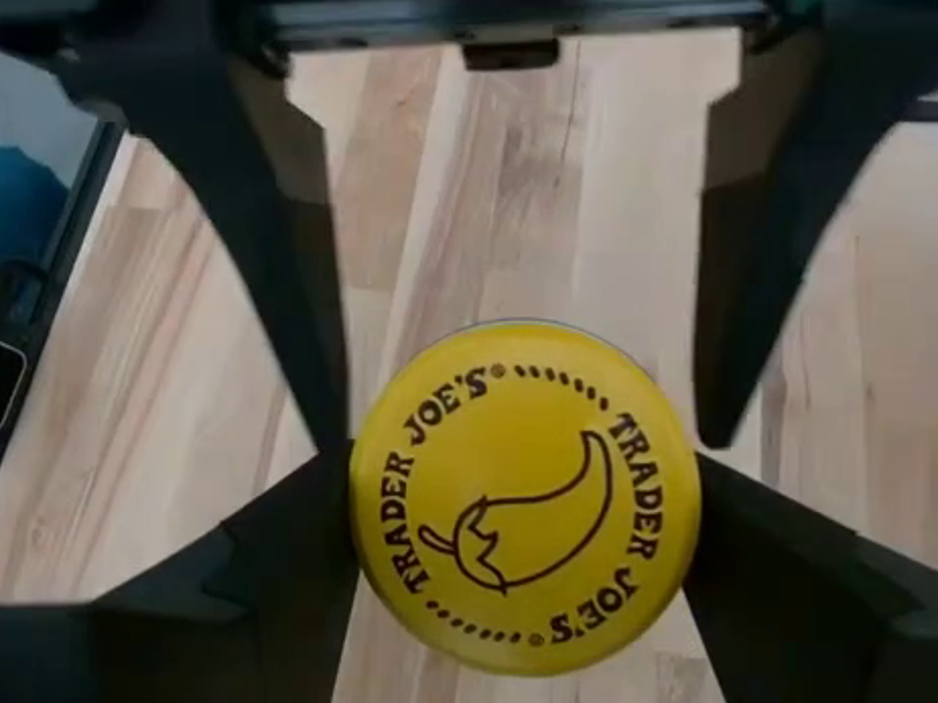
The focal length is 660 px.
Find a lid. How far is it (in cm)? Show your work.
Position in the image: (524, 470)
Edge pixels: (525, 324), (525, 673)
Size in pixels = 673 - 324 = 349 px
True size ~ 4.7 cm
Distance = focal length * true size / size in pixels = 660 * 4.7 / 349 = 8.9 cm
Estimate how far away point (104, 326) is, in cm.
34.9
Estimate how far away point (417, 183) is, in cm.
35.8
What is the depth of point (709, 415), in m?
0.127
